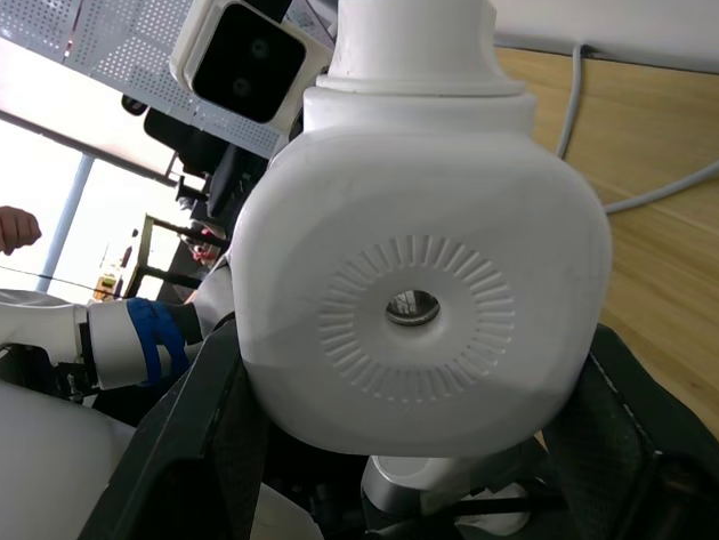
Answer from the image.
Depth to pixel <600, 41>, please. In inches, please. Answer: about 15.9in
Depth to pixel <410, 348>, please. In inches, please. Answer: about 2.8in
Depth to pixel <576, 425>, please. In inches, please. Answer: about 3.0in
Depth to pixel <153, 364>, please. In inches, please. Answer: about 12.5in
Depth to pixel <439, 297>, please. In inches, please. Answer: about 2.7in
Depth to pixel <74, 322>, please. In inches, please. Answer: about 12.0in
